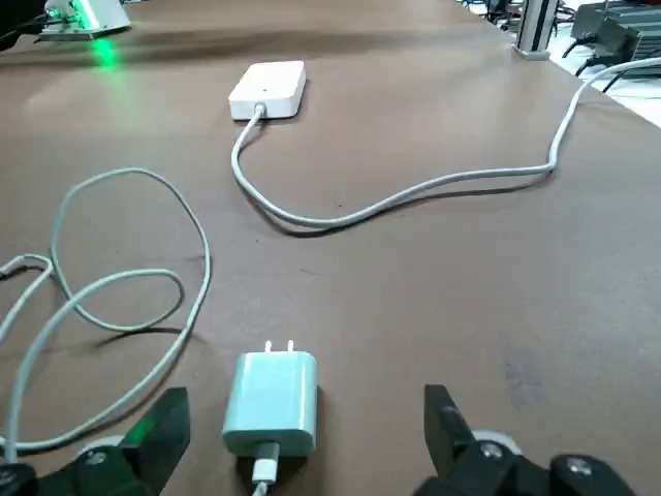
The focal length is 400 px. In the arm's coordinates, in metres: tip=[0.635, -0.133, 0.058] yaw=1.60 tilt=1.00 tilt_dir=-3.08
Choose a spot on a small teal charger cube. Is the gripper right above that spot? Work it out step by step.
Small teal charger cube: at (272, 407)
Where the gripper would land: (318, 439)
Offset right in the image ≈ -0.021 m
Offset up in the image ≈ 0.010 m
Image right, in the arm's axes = (cos(yaw), sin(yaw)) = (cos(1.60), sin(1.60)) = (-0.029, 1.000)
Image up, in the arm's axes = (-sin(yaw), cos(yaw)) = (-1.000, -0.029)
Move = offset right × image right + offset up × image up = -0.021 × (-0.029, 1.000) + 0.010 × (-1.000, -0.029) = (-0.009, -0.021) m
Target = tip + move = (0.635, -0.133) + (-0.009, -0.021) = (0.626, -0.154) m
Length of the move = √((-0.009)² + (-0.021)²) = 0.023 m
Lined up (within 0.02 m)? 0.023 ≥ 0.02, so no
